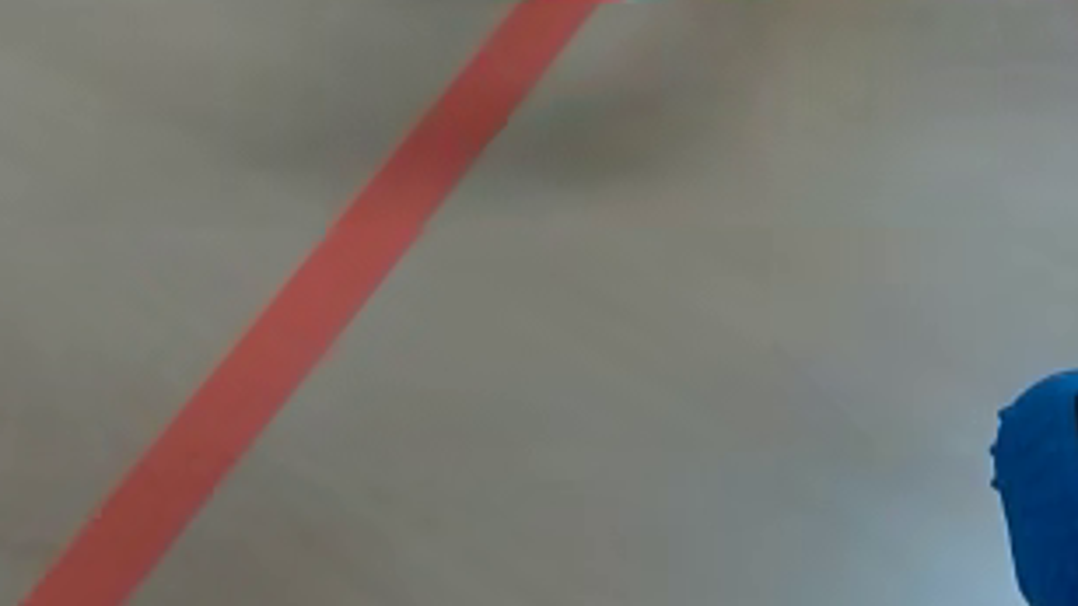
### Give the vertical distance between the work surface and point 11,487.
0.0 cm

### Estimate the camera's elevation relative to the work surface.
28.2 cm

